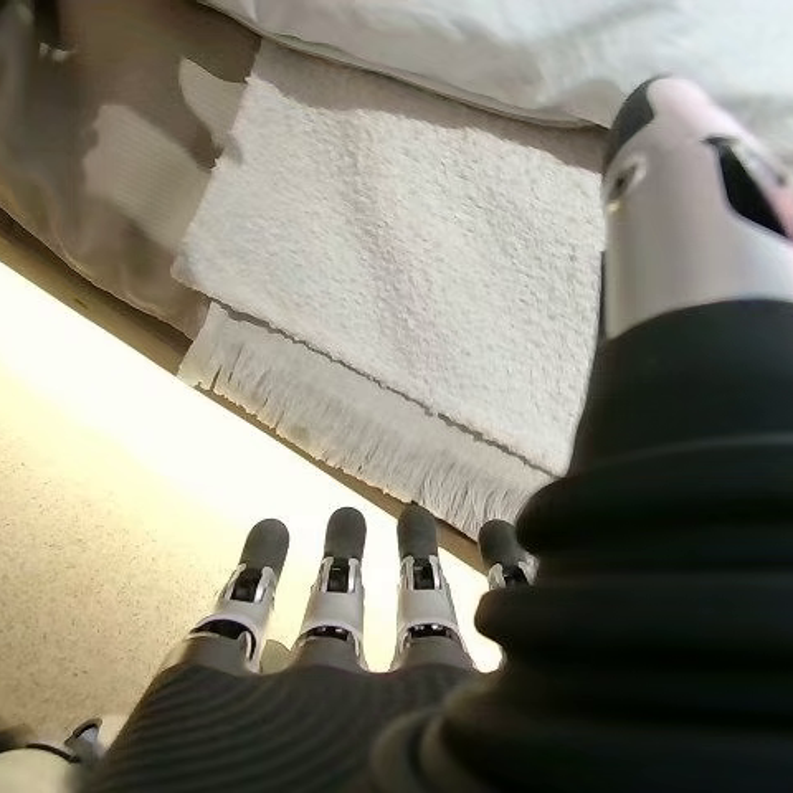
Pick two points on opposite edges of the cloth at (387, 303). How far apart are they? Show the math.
Real size ≈ 23.1 cm
Edge pixels: (344, 467), (442, 99)
Size in pixels = √((442 − 344)² + (467 − 99)²) = 381 px
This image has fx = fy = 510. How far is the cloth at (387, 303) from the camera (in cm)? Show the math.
Depth = focal length × real size / size in pixels = 510 × 23.1 / 381 = 30.9 cm
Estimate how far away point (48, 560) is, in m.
0.465
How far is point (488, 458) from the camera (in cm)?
32.1
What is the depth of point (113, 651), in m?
0.449
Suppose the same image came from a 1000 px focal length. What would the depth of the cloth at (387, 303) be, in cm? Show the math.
Depth = focal length × real size / size in pixels = 1000 × 23.1 / 381 = 60.6 cm
